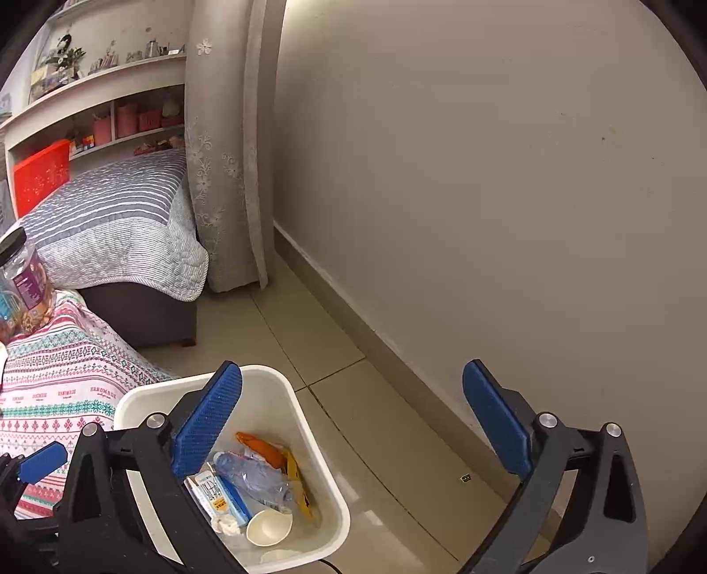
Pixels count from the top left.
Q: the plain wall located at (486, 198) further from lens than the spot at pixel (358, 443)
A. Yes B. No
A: B. No
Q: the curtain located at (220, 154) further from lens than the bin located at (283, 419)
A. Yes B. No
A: A. Yes
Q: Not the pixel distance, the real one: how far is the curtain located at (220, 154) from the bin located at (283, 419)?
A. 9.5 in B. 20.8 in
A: B. 20.8 in
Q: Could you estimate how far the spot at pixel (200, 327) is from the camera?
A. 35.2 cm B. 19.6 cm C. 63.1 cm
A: C. 63.1 cm
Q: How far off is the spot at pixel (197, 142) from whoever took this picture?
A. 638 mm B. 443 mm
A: B. 443 mm
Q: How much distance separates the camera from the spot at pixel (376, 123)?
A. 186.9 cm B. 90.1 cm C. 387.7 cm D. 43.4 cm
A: D. 43.4 cm
